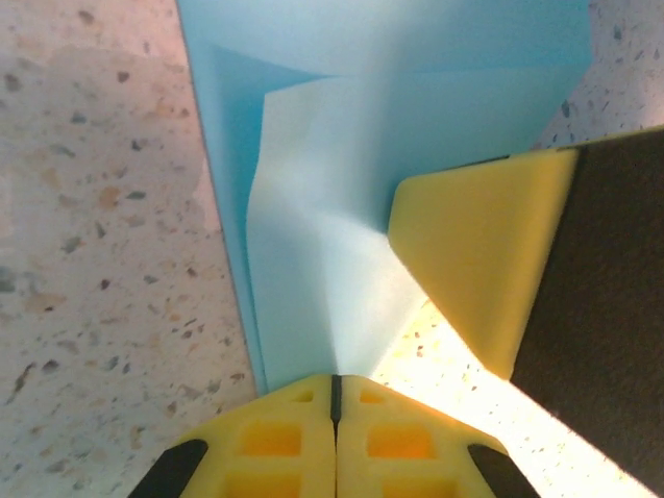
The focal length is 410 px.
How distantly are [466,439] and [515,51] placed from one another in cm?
8.5

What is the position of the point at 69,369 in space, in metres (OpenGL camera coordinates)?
(-0.045, -0.020, -0.068)

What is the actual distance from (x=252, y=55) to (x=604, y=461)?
20.7 cm

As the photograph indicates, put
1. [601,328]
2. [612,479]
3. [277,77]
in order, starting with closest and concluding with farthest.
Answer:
1. [601,328]
2. [277,77]
3. [612,479]

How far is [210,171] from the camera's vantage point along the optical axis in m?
0.07

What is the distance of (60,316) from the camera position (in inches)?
2.59

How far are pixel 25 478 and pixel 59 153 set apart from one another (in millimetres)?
56

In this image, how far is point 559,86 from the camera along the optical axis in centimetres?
10.4

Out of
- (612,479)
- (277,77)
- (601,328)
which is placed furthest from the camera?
(612,479)

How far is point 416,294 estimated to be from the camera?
100 millimetres

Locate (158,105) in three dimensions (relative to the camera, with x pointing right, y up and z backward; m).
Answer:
(-0.028, 0.023, -0.065)

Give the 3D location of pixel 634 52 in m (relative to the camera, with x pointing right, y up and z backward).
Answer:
(0.087, 0.056, -0.115)

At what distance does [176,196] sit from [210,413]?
0.04 meters

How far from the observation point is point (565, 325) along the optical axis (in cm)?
5.4

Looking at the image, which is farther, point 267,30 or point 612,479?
point 612,479

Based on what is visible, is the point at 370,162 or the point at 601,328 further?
the point at 370,162

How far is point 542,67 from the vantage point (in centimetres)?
9.9

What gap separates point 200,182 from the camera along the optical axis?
0.232ft

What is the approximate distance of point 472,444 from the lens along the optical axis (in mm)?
61

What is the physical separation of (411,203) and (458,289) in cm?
2.1

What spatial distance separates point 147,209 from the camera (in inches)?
2.67

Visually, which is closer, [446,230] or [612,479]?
[446,230]

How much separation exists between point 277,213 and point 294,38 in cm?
3.2
